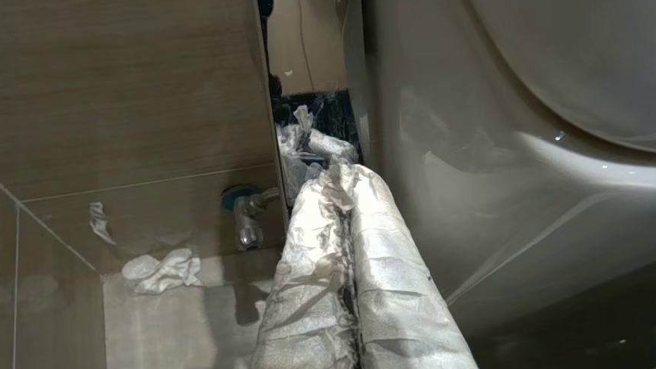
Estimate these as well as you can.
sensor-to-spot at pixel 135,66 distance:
39 cm
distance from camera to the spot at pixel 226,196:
59 cm
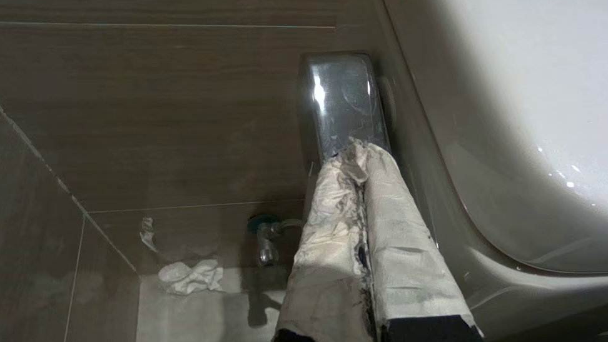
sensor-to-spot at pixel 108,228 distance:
62 cm
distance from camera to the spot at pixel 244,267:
84 cm
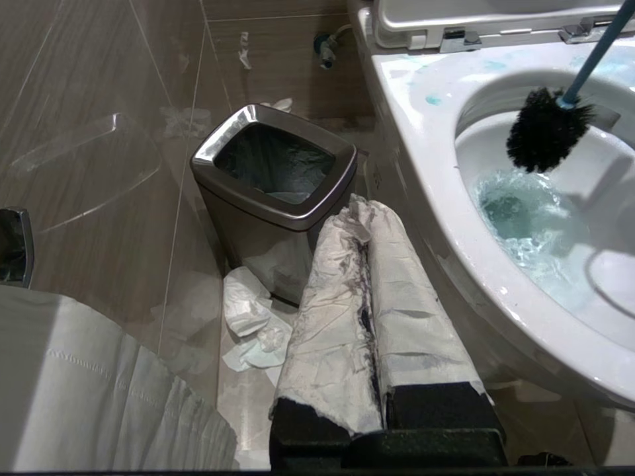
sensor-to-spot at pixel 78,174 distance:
35 cm
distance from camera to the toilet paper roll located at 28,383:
16 cm
